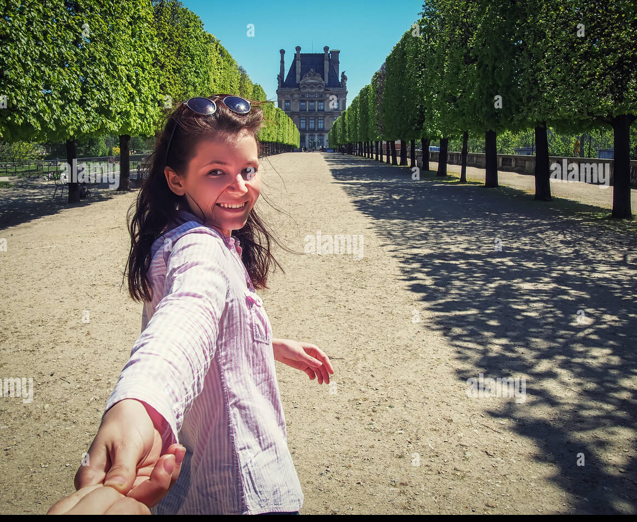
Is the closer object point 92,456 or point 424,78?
point 92,456

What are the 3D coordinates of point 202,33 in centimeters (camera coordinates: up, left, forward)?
(1238, 632, 2854)

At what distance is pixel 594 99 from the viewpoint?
1295 cm

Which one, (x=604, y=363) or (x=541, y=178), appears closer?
(x=604, y=363)

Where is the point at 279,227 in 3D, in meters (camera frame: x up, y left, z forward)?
(0.83, 0.95, 12.81)

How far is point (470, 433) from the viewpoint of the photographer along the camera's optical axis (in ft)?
12.2

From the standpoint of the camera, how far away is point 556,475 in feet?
10.4

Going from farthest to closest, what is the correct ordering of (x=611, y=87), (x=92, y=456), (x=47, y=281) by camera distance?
(x=611, y=87)
(x=47, y=281)
(x=92, y=456)

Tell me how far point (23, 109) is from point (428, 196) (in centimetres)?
1332

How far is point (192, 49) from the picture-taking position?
2694cm

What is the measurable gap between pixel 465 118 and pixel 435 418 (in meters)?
19.4

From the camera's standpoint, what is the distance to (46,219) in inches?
599

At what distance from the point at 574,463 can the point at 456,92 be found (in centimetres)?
2206

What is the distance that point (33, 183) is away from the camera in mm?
29324

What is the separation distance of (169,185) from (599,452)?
3.34 m

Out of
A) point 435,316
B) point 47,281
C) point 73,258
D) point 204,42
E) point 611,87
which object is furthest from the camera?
point 204,42

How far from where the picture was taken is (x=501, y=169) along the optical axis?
36481 mm

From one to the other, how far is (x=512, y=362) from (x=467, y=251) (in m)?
5.49

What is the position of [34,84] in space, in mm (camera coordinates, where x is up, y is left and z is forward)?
(4267, 6865, 12765)

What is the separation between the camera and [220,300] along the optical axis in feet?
4.18

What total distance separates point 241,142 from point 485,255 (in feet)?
29.0

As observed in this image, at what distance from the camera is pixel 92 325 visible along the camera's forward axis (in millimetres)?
6191
